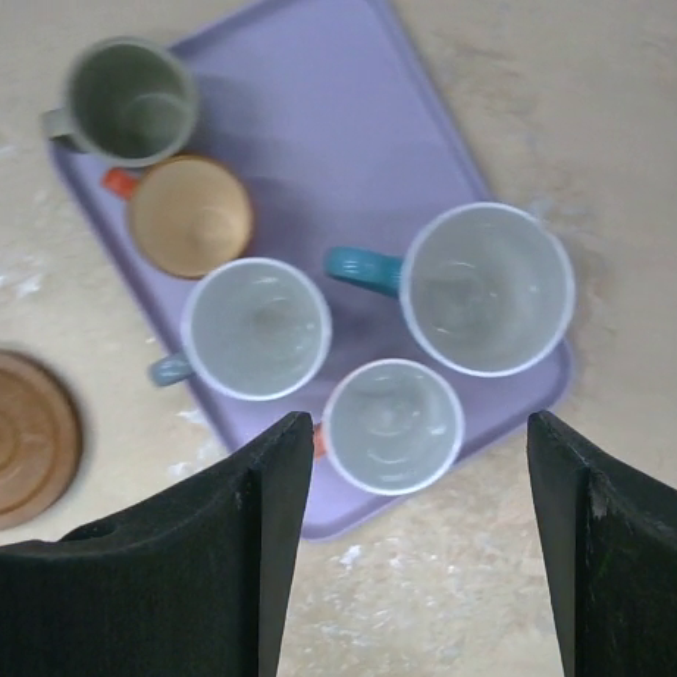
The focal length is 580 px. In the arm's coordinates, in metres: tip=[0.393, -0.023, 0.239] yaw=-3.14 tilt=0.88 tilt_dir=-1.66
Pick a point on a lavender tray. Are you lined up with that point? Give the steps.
Lavender tray: pixel (328, 116)
Going straight down, the gripper lands at: (386, 378)
Error right in the image ≈ -0.036 m
Error up in the image ≈ 0.164 m
Image right, in the arm's axes = (cos(yaw), sin(yaw)) = (cos(-3.14), sin(-3.14)) = (-1.000, -0.002)
Image up, in the arm's axes = (-sin(yaw), cos(yaw)) = (0.002, -1.000)
Move = error right × image right + error up × image up = -0.036 × (-1.000, -0.002) + 0.164 × (0.002, -1.000) = (0.036, -0.164) m
Goal = tip + move = (0.393, -0.023) + (0.036, -0.164) = (0.429, -0.187) m
Length of the move = √(0.036² + (-0.164)²) = 0.168 m
Lined up (within 0.02 m)? 0.168 ≥ 0.02, so no
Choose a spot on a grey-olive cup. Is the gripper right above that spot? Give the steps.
Grey-olive cup: pixel (128, 110)
Going straight down, the gripper lands at: (386, 378)
Error right in the image ≈ -0.150 m
Error up in the image ≈ 0.157 m
Image right, in the arm's axes = (cos(yaw), sin(yaw)) = (cos(-3.14), sin(-3.14)) = (-1.000, -0.002)
Image up, in the arm's axes = (-sin(yaw), cos(yaw)) = (0.002, -1.000)
Move = error right × image right + error up × image up = -0.150 × (-1.000, -0.002) + 0.157 × (0.002, -1.000) = (0.150, -0.157) m
Goal = tip + move = (0.393, -0.023) + (0.150, -0.157) = (0.543, -0.180) m
Length of the move = √(0.150² + (-0.157)²) = 0.217 m
Lined up (within 0.02 m)? 0.217 ≥ 0.02, so no
